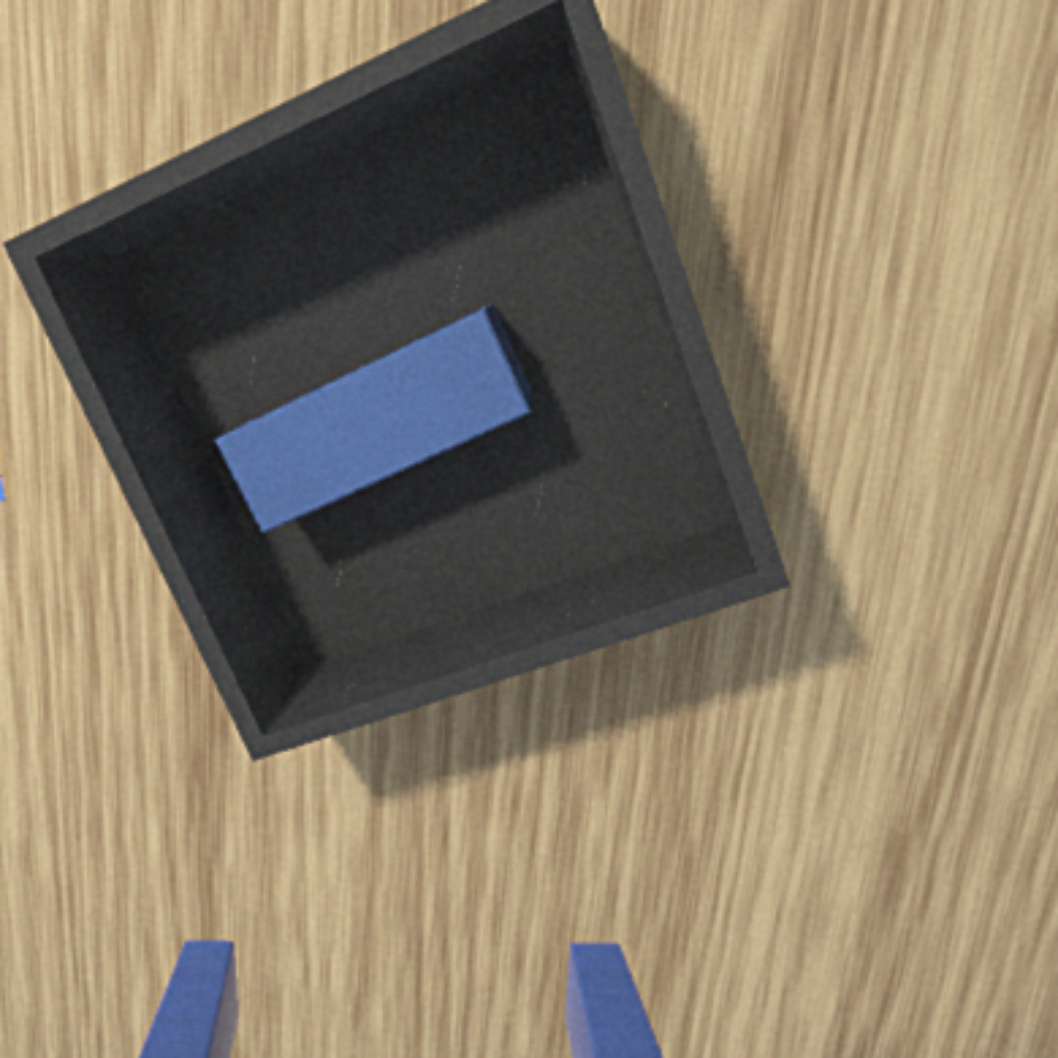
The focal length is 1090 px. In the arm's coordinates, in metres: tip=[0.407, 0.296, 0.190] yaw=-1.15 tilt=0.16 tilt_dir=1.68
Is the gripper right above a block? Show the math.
Block: at (378, 419)
Where the gripper would land: (514, 531)
Offset right in the image ~ -0.038 m
Offset up in the image ~ 0.040 m
Image right, in the arm's axes = (cos(yaw), sin(yaw)) = (cos(-1.15), sin(-1.15)) = (0.408, -0.913)
Image up, in the arm's axes = (-sin(yaw), cos(yaw)) = (0.913, 0.408)
Move = offset right * image right + offset up * image up = -0.038 * (0.408, -0.913) + 0.040 * (0.913, 0.408) = (0.021, 0.051) m
Goal = tip + move = (0.407, 0.296) + (0.021, 0.051) = (0.428, 0.347) m
Length of the move = sqrt(0.021**2 + 0.051**2) = 0.055 m
Lined up (within 0.02 m)? 0.055 >= 0.02, so no
